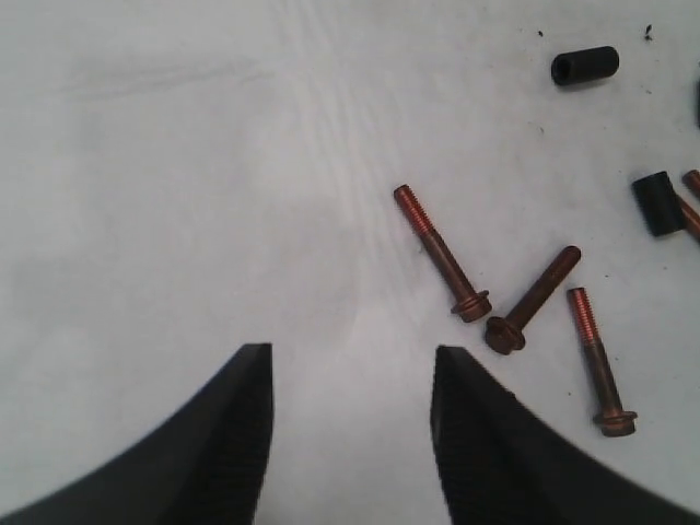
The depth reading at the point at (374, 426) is 9.4 inches.
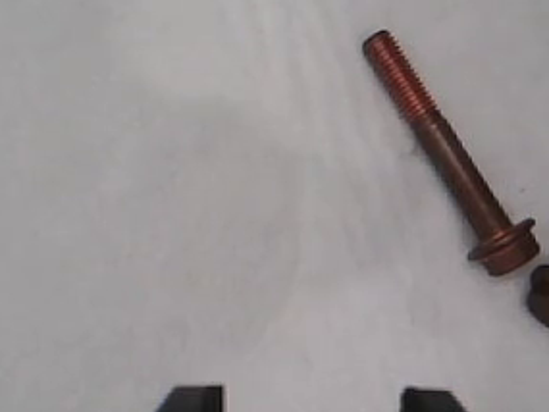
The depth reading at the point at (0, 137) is 9.0 inches.
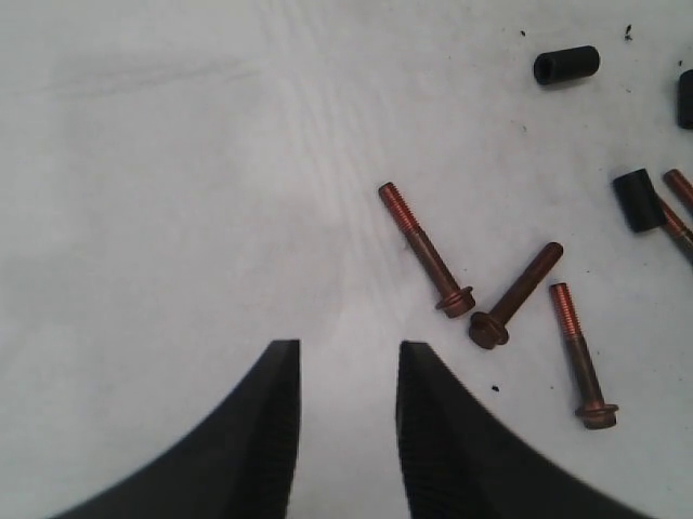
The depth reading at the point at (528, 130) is 11.9 inches.
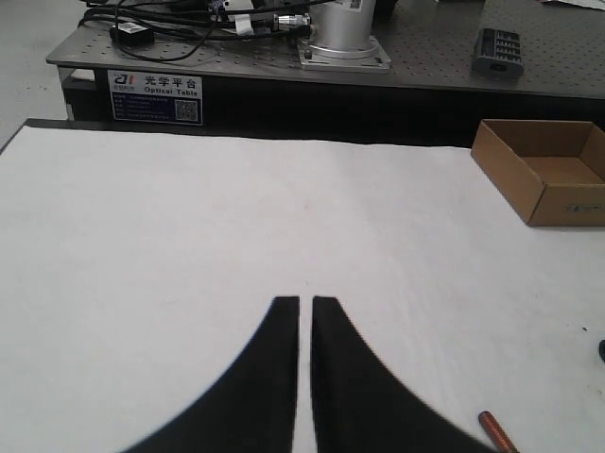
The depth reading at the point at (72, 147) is 20.2 inches.
